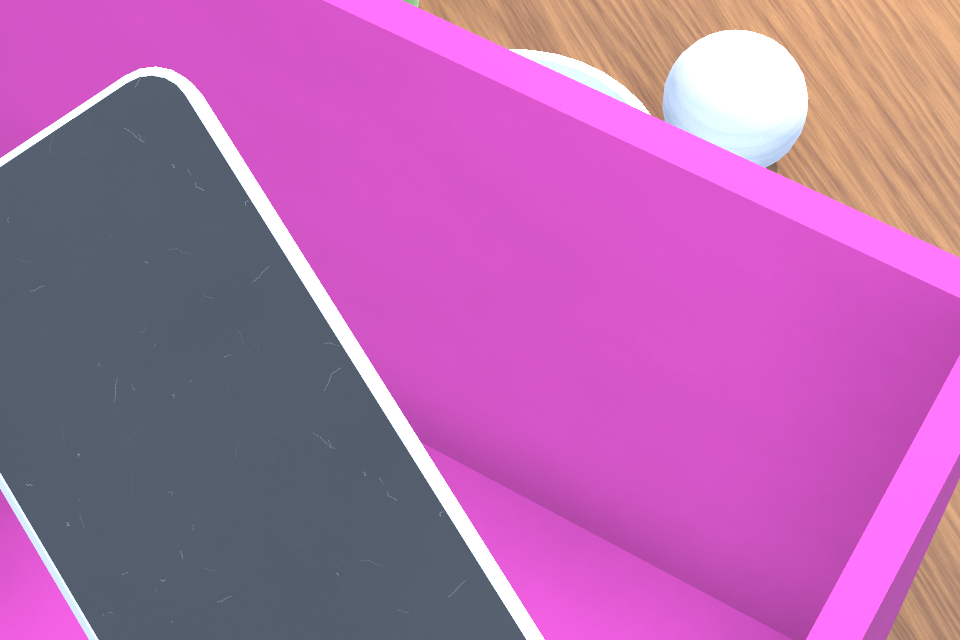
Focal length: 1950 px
Of the spot at pixel (241, 398) and the spot at pixel (703, 5), the more distant from the viewpoint is the spot at pixel (703, 5).
Between the ball located at (738, 95) and the spot at pixel (13, 422), the distance is 24 centimetres.
The spot at pixel (243, 150) and the ball located at (738, 95) differ in depth, and the closer of them is the spot at pixel (243, 150).
Depth comparison of the spot at pixel (318, 548) and the spot at pixel (390, 211): the farther is the spot at pixel (390, 211).
The camera depth at the spot at pixel (823, 274) is 35 centimetres.
The real-world distance between the spot at pixel (241, 398) and the spot at pixel (318, 548) is approximately 3 centimetres.
